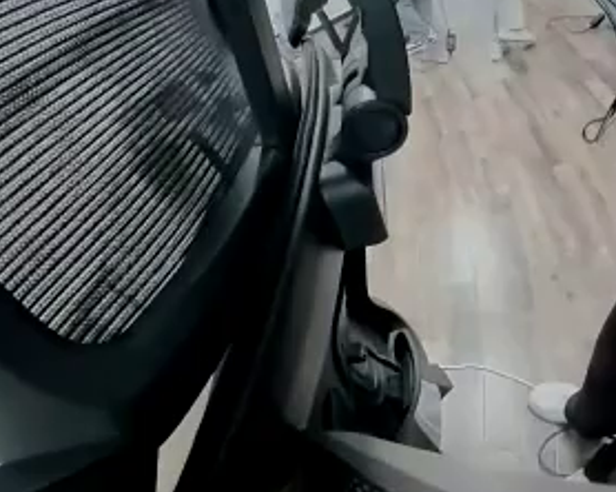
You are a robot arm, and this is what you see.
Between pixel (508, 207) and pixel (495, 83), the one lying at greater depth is pixel (495, 83).
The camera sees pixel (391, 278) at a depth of 1.29 metres.
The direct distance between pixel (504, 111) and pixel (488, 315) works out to 1.13 metres.
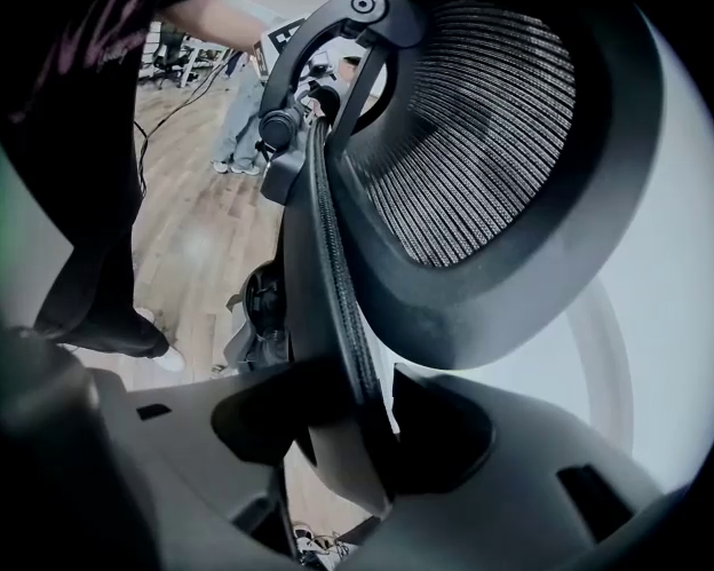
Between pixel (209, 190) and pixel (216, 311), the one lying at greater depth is pixel (209, 190).
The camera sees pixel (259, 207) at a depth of 1.28 metres.
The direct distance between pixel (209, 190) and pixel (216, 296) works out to 0.89 metres.
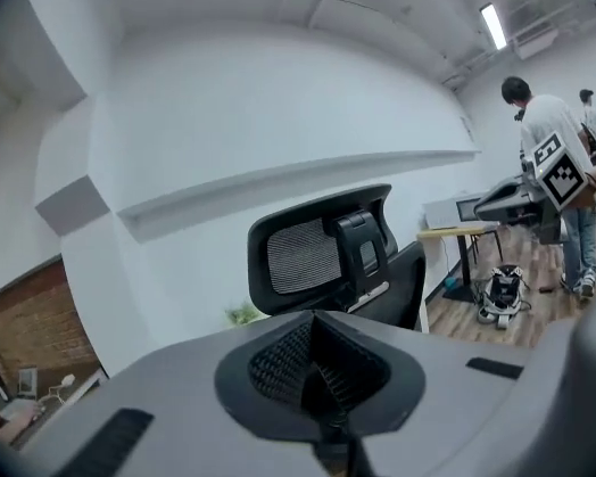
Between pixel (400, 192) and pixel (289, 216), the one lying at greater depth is pixel (400, 192).
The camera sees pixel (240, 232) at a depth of 1.00 metres.
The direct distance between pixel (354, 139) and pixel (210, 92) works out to 1.02 metres.
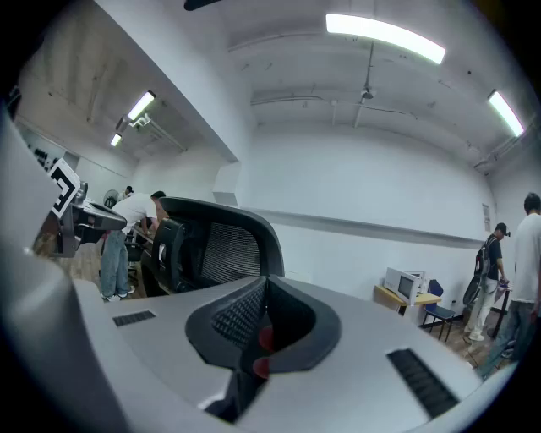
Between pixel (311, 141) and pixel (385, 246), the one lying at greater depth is pixel (311, 141).
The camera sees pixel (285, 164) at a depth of 1.82 metres.
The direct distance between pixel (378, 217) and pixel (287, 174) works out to 1.34 metres.
